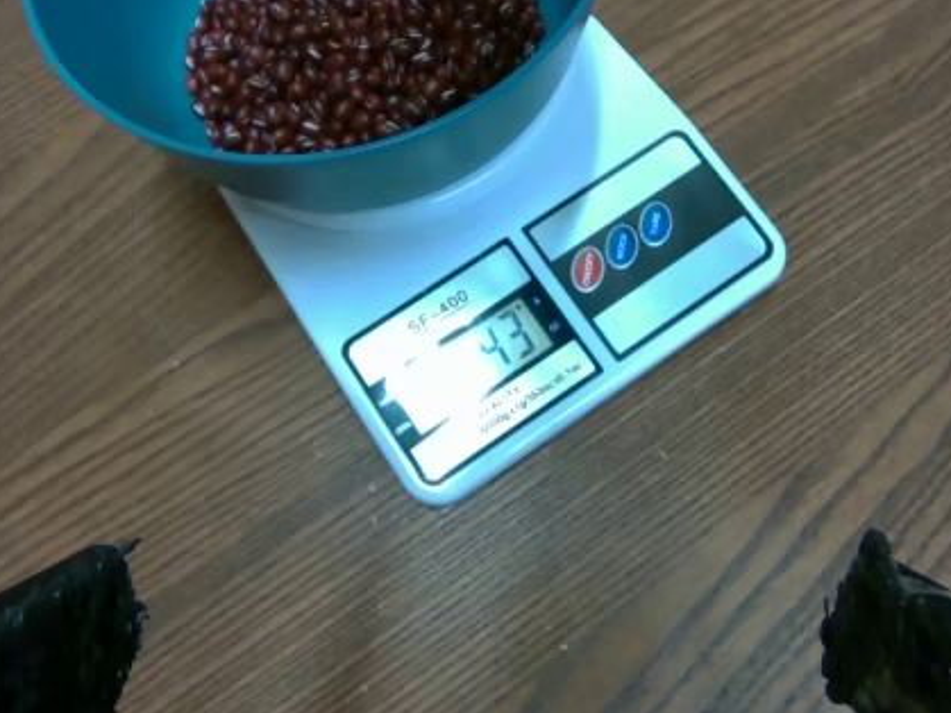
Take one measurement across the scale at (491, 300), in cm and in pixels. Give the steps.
Real size ≈ 15.3 cm
Opposite edges: (324, 358), (690, 121)
Size in the image = √((690 - 324)² + (358 - 121)²) = 436 px
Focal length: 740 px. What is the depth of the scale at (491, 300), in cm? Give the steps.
Distance = focal length × real size / size in the image = 740 × 15.3 / 436 = 26.0 cm
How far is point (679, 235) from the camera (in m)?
0.253
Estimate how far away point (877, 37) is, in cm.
29.4
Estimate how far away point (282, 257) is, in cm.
25.8
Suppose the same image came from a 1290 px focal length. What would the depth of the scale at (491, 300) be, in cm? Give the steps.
Distance = focal length × real size / size in the image = 1290 × 15.3 / 436 = 45.3 cm
